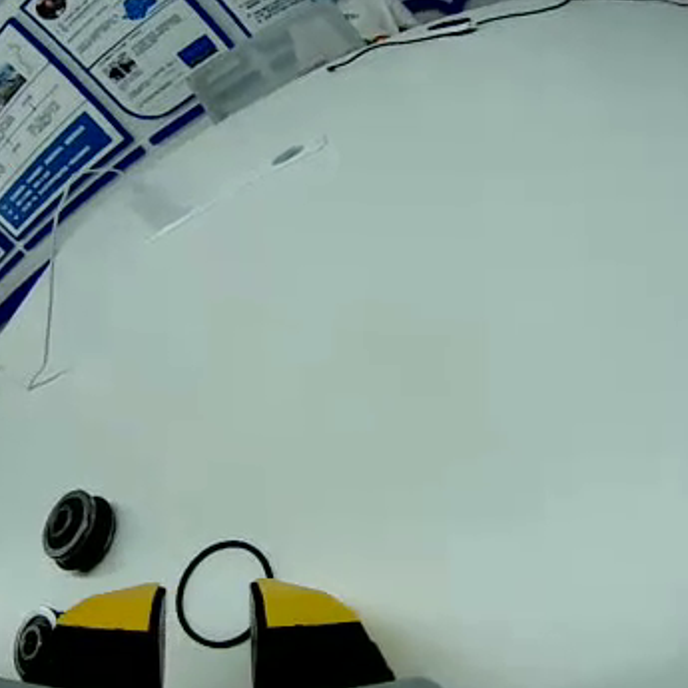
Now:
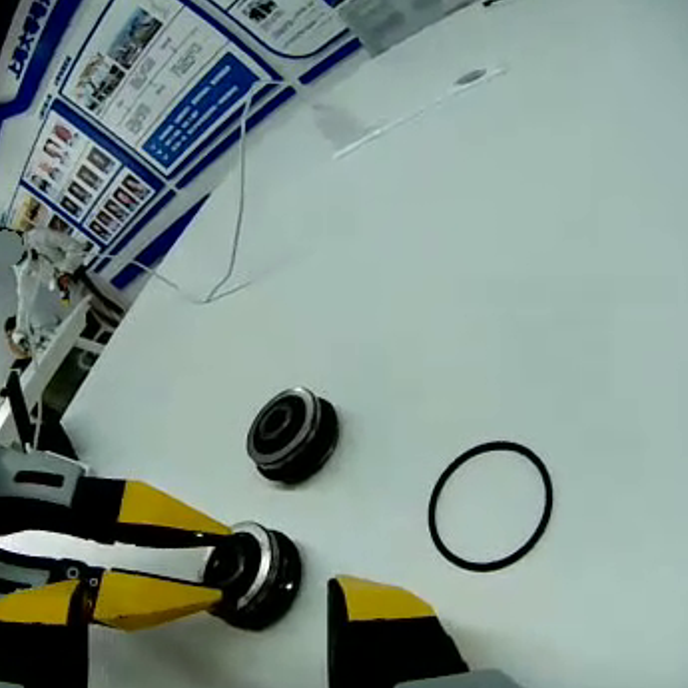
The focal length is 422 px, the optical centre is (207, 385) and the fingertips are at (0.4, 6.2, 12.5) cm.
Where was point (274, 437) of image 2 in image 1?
[60, 534]
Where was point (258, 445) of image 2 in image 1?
[50, 541]
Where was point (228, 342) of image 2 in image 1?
[40, 434]
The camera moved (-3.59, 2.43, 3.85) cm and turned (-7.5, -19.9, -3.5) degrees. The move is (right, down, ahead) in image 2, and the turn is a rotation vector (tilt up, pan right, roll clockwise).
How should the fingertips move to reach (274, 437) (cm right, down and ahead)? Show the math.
In image 1: (60, 534)
Lens distortion: too large to triangulate
Depth by eye ≈ 18.5 cm
Right of the camera = (x − centre x) × depth / focal length = (274 − 207) × 18.5 / 422 = 2.9 cm
Down from the camera = (y − centre y) × depth / focal length = (437 − 385) × 18.5 / 422 = 2.3 cm
Offset = (right, down, depth) − fingertips = (2.9, 2.3, 18.5) − (0.4, 6.2, 12.5) = (2.5, -3.9, 6.0) cm
Is that point where the fingertips would close? no
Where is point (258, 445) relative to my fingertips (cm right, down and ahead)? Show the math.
In image 1: (50, 541)
Lens distortion: too large to triangulate
Depth by eye ≈ 19.6 cm
Right of the camera = (x − centre x) × depth / focal length = (258 − 207) × 19.6 / 422 = 2.4 cm
Down from the camera = (y − centre y) × depth / focal length = (445 − 385) × 19.6 / 422 = 2.8 cm
Offset = (right, down, depth) − fingertips = (2.4, 2.8, 19.6) − (0.4, 6.2, 12.5) = (2.0, -3.4, 7.1) cm
Is that point where the fingertips would close? no
